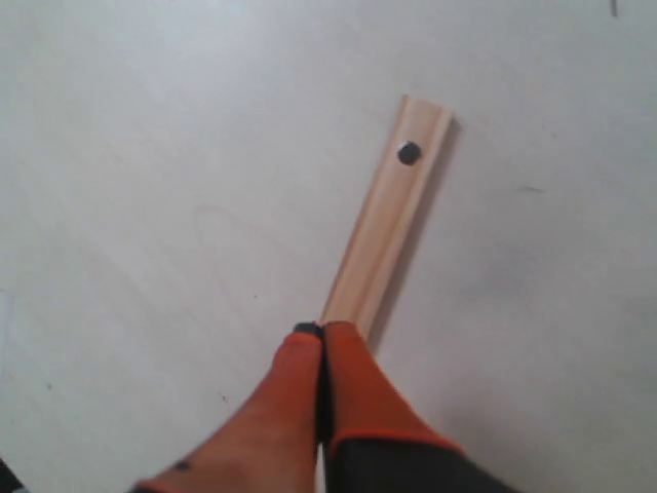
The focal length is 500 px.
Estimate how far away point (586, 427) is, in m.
0.17
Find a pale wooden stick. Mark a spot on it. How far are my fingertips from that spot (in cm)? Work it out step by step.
Where the fingertips would meet: pixel (324, 359), depth ≈ 12.0 cm
Pale wooden stick: pixel (384, 221), depth ≈ 17.1 cm
Forward = object depth − fingertip depth = 17.1 − 12.0 = 5.1 cm
Right of the fingertips ≈ 2.0 cm
Down from the fingertips ≈ -3.3 cm
Straight-line distance = √(forward² + right² + down²) = √(5.1² + 2.0² + (-3.3)²) = 6.4 cm
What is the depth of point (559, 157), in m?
0.16
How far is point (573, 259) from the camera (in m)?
0.17
